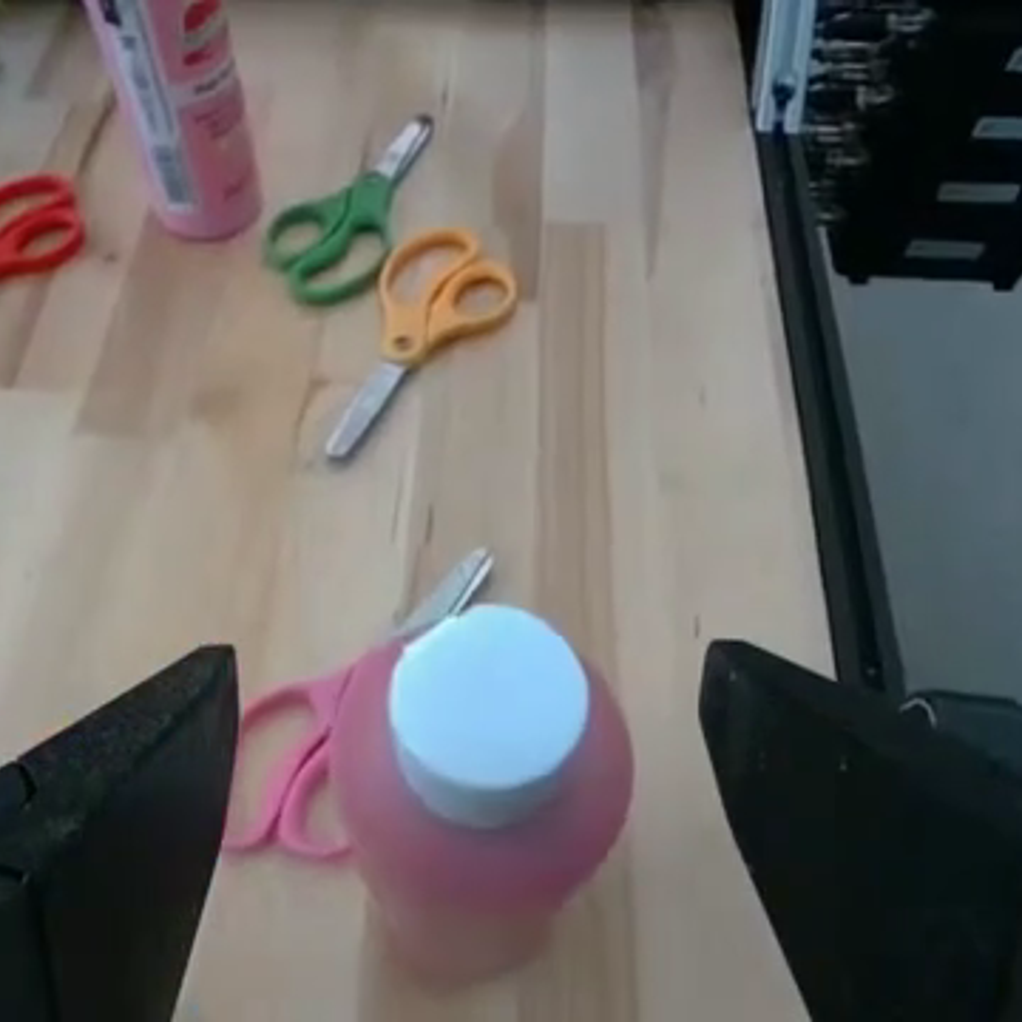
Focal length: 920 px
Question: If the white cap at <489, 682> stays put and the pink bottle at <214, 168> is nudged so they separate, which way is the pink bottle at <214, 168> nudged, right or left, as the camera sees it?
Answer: Left.

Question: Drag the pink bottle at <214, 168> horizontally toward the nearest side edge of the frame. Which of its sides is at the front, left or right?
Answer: Left.

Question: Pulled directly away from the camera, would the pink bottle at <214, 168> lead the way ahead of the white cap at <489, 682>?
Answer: Yes.

